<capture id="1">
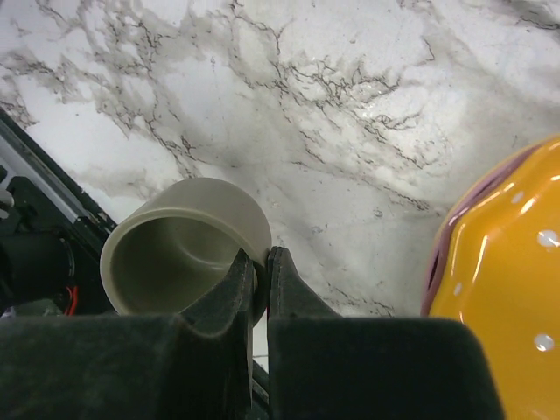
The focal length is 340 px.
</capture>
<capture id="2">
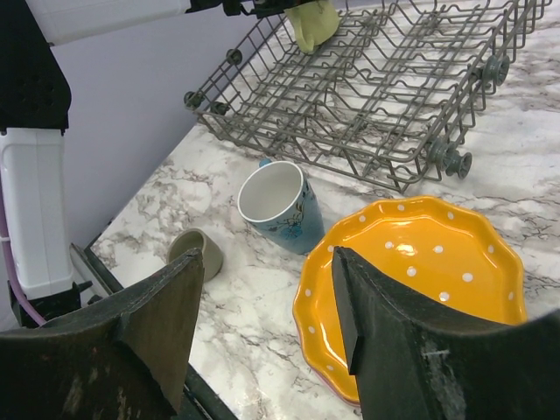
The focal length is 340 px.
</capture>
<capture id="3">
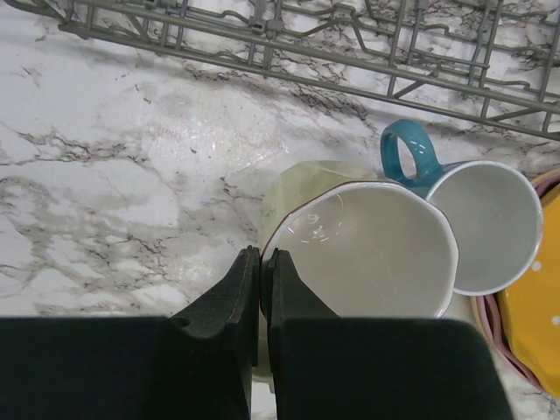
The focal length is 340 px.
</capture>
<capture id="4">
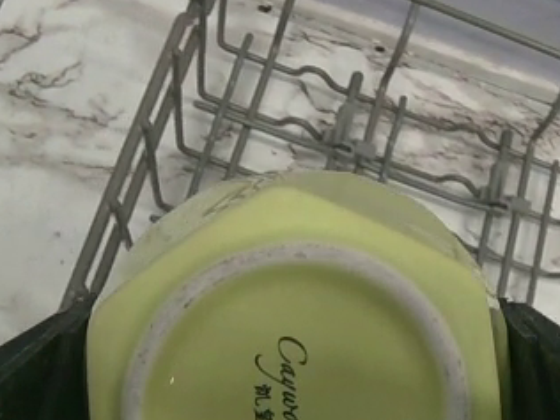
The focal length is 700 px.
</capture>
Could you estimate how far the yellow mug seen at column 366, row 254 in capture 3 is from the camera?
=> 192 millimeters
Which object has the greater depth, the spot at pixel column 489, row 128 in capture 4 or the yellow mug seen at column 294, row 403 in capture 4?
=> the spot at pixel column 489, row 128 in capture 4
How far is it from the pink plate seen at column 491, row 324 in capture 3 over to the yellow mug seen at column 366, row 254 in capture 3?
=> 164 millimeters
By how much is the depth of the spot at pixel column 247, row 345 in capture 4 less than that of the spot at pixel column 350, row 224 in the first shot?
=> 141 millimeters
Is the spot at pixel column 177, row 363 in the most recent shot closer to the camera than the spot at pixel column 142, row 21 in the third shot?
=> yes
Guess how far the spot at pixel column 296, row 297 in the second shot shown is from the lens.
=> 343 millimeters
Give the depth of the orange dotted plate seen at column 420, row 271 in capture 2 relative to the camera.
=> 310 millimeters
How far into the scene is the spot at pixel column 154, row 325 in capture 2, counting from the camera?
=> 96 millimeters
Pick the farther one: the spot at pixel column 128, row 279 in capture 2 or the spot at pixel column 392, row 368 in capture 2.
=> the spot at pixel column 128, row 279 in capture 2
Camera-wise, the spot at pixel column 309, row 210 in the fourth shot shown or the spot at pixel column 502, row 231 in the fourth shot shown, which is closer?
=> the spot at pixel column 309, row 210 in the fourth shot shown
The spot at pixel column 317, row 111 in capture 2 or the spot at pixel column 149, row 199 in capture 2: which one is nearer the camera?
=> the spot at pixel column 317, row 111 in capture 2
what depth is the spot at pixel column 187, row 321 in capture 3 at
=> 72 millimeters
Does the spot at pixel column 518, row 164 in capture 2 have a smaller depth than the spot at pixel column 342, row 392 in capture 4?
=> no
